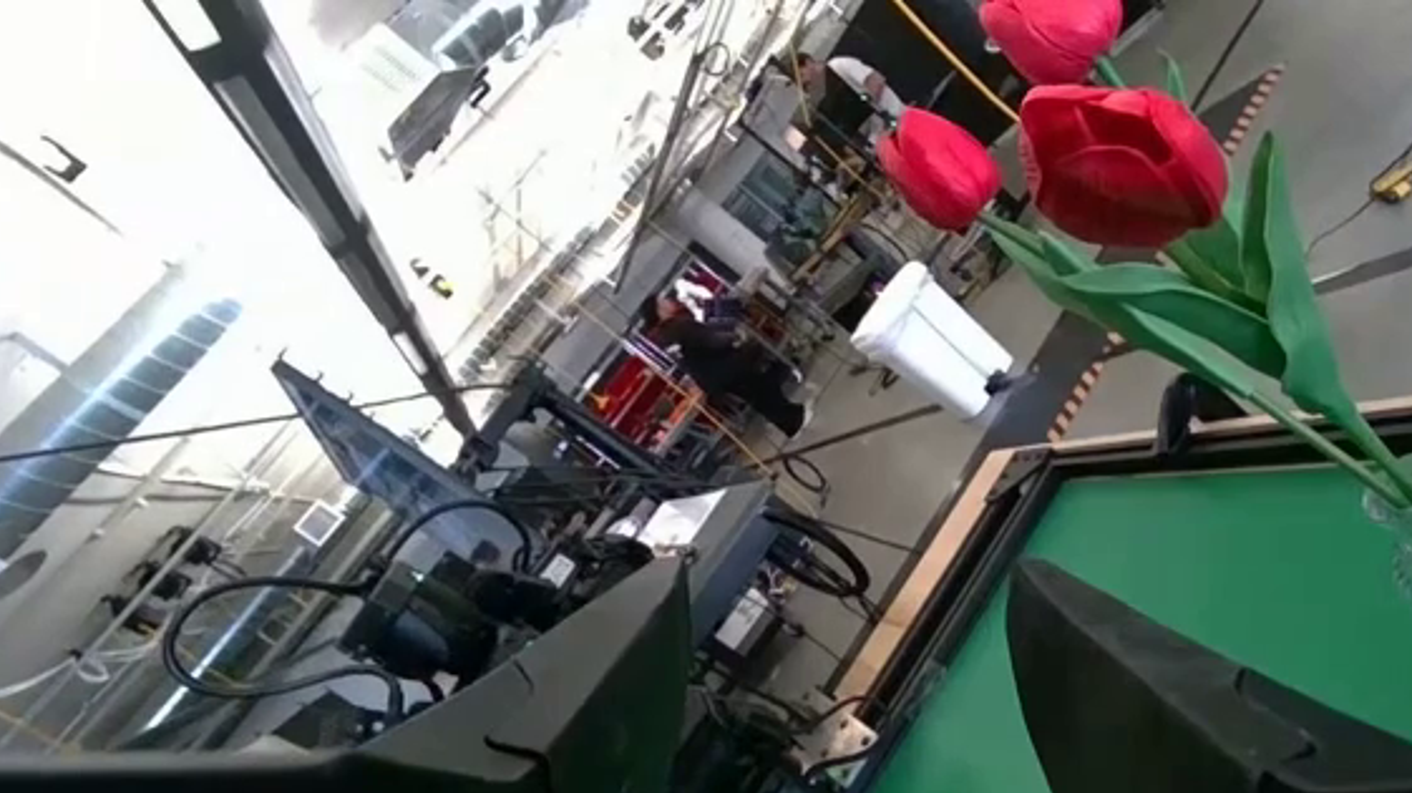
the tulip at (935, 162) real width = 4.2 cm.
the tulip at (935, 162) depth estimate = 28.4 cm.
